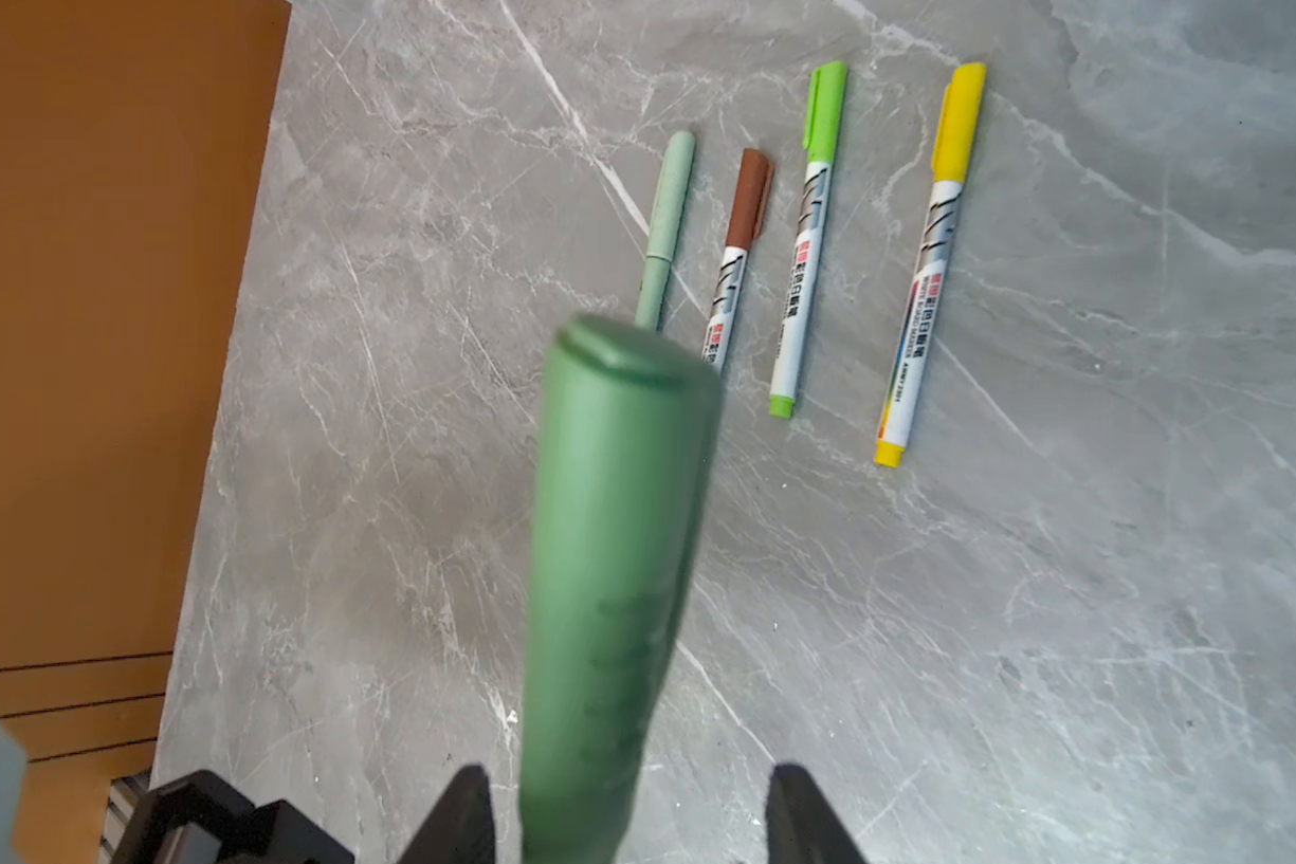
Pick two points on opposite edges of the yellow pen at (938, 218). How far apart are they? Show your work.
Real span ≈ 14.2 cm
Edges: (886, 465), (971, 64)
Span in the image = √((971 − 886)² + (465 − 64)²) = 410 px
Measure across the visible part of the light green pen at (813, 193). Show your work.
Real span ≈ 14.0 cm
Edges: (783, 416), (831, 62)
Span in the image = √((831 − 783)² + (416 − 62)²) = 357 px
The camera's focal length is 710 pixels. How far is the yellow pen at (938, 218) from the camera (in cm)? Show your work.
Distance = focal length × real span ÷ span in the image = 710 × 14.2 ÷ 410 = 24.6 cm
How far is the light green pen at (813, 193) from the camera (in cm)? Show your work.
Distance = focal length × real span ÷ span in the image = 710 × 14.0 ÷ 357 = 27.8 cm
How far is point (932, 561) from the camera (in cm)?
25.5
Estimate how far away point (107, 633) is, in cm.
61.5
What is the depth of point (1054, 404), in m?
0.239
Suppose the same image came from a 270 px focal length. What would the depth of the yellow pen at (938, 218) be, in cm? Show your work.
Distance = focal length × real span ÷ span in the image = 270 × 14.2 ÷ 410 = 9.4 cm
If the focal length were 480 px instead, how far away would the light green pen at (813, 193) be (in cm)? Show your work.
Distance = focal length × real span ÷ span in the image = 480 × 14.0 ÷ 357 = 18.8 cm
